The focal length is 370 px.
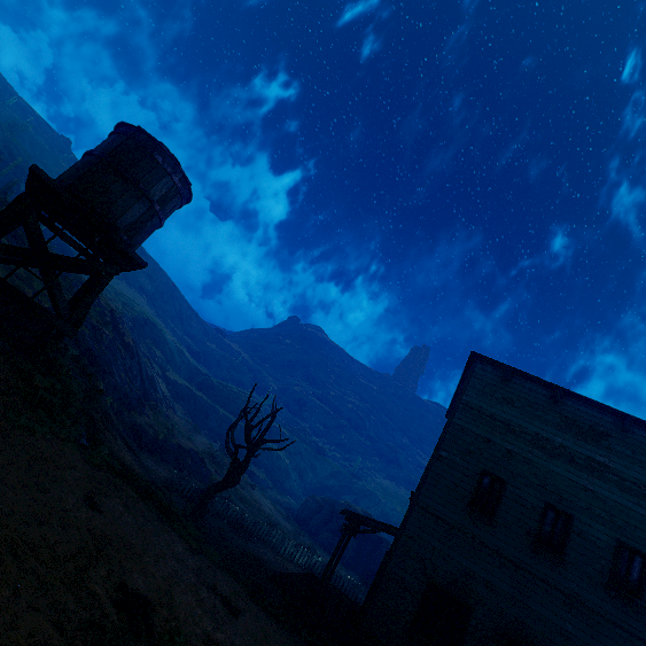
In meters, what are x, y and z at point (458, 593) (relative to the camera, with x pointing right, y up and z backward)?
(4.03, -8.08, -10.95)

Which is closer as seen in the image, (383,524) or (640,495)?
(640,495)

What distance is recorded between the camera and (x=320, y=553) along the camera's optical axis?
3095 cm

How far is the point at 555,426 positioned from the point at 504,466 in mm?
2400

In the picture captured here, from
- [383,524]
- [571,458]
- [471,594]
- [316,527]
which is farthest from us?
[316,527]

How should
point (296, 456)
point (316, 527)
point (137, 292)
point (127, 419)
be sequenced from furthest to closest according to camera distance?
1. point (137, 292)
2. point (296, 456)
3. point (316, 527)
4. point (127, 419)

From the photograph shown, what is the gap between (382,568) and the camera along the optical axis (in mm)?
11541

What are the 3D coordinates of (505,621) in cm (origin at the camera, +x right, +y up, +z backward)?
(520, -851, -1048)

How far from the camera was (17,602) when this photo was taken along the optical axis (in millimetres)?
2741

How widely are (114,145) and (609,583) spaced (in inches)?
715

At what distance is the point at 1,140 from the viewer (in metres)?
44.7

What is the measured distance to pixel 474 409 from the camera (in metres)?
13.6

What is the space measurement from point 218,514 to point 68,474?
15.4 meters

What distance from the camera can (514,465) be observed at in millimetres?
12475

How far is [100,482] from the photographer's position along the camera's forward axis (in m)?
7.17

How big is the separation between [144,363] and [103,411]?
24.2 metres

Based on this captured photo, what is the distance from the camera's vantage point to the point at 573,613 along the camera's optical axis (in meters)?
10.3

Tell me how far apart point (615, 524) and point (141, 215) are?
16.5m

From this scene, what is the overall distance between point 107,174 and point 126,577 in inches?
344

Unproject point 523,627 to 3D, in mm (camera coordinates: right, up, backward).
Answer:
(5655, -8570, -10354)

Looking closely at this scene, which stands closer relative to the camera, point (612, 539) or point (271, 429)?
point (612, 539)

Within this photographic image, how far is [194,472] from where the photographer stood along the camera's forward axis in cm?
2590

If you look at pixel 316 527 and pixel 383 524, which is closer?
pixel 383 524
